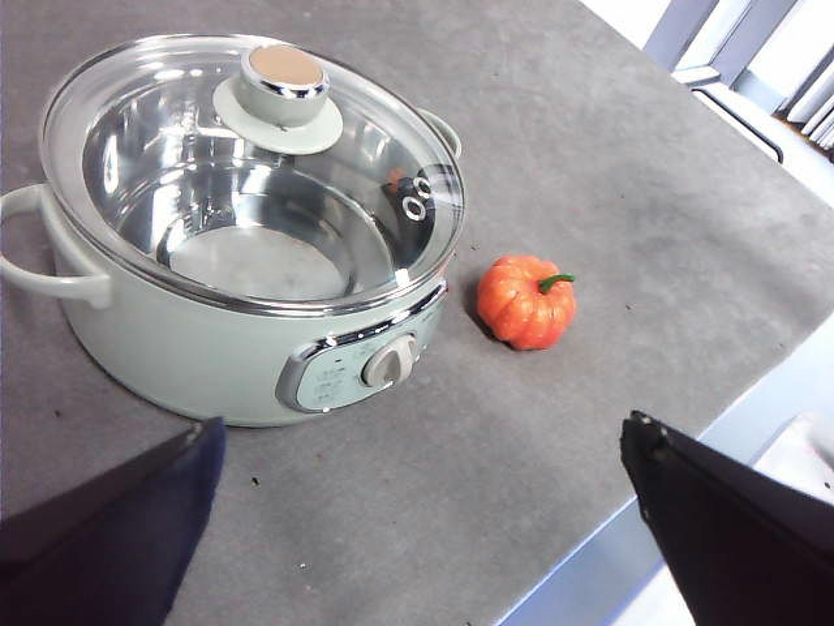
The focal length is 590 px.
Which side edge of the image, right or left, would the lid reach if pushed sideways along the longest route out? right
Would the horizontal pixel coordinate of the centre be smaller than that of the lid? no
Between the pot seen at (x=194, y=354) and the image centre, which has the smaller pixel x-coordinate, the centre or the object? the object
